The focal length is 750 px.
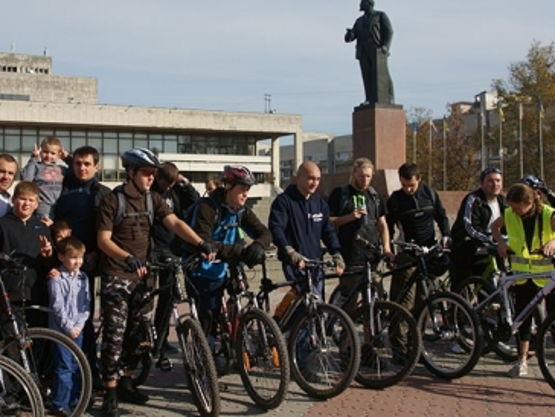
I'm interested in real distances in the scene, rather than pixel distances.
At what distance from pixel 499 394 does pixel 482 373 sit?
0.70 metres

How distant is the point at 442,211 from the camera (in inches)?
311

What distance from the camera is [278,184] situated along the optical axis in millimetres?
67322

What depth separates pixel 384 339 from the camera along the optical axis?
6311mm

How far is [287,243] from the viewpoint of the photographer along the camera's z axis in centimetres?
636

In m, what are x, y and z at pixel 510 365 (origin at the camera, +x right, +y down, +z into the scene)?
(2.16, 1.47, 7.32)

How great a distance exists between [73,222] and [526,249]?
382 centimetres

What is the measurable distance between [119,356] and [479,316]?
126 inches

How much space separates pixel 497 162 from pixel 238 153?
74.7 feet

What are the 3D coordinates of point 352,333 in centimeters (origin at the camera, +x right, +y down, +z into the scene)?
(56, 94, 571)

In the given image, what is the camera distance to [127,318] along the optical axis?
561 cm

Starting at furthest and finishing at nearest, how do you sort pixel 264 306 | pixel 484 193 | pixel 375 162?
pixel 375 162, pixel 484 193, pixel 264 306

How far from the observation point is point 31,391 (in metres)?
4.06

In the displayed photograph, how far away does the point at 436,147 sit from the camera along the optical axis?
200 ft

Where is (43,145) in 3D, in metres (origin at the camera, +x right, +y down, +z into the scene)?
(-2.21, -0.59, 6.86)

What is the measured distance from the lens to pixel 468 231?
7358mm

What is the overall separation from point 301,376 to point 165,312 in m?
1.23

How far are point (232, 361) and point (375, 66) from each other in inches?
560

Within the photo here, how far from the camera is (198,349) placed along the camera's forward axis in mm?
5192

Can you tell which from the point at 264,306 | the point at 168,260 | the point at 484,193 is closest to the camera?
the point at 168,260

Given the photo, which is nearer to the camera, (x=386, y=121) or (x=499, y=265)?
(x=499, y=265)

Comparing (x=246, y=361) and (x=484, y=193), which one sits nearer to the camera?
(x=246, y=361)
